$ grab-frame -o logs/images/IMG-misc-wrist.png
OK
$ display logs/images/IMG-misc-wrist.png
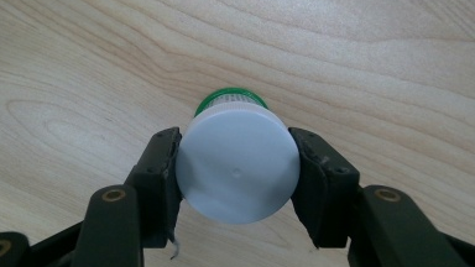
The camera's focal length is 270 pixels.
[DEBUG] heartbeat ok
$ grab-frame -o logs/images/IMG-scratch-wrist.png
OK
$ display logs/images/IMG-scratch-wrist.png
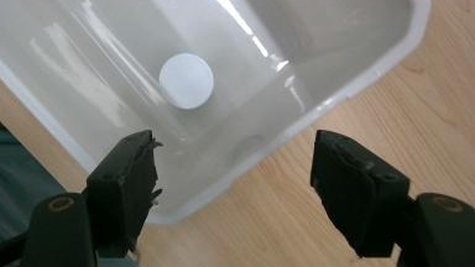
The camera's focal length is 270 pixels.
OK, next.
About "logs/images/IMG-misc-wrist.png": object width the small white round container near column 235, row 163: 36 millimetres
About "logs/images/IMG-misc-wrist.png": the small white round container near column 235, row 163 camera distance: 74 millimetres
